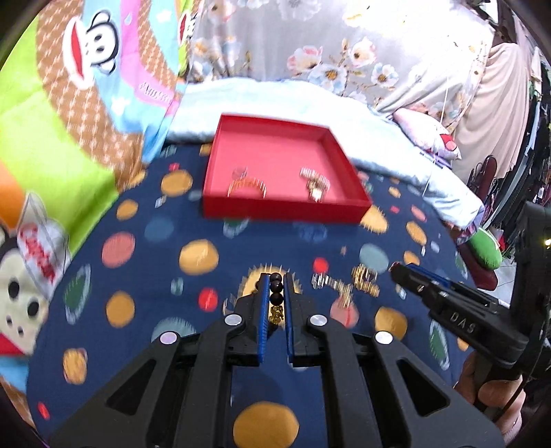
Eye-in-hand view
Prompt: I'd like the distance from the camera to pixel (416, 333).
A) 19.8 cm B) 11.6 cm
Response: A)

Prompt: Compare the pale blue quilt seen at (310, 103) with pixel (256, 327): which one is closer to the camera?
A) the pale blue quilt seen at (310, 103) B) pixel (256, 327)
Response: B)

Prompt: Depth of the red tray seen at (286, 207) from the viewer?
A) 15.7 cm B) 27.6 cm
Response: B)

Prompt: Tell which is farther away: pixel (300, 376) or pixel (194, 102).
A) pixel (300, 376) B) pixel (194, 102)
Response: B)

Prompt: Please tell me the depth of pixel (248, 327) as seen from the camera.
A) 7.2 cm B) 14.4 cm
Response: A)

Prompt: I need to know: is pixel (277, 158) nearer the camera than pixel (286, 225) is?
A) No B) Yes
Response: A)

Prompt: Give me the direct distance from the red tray seen at (286, 207) to the pale blue quilt seen at (310, 103).
A) 39.0 cm B) 79.7 cm
Response: B)

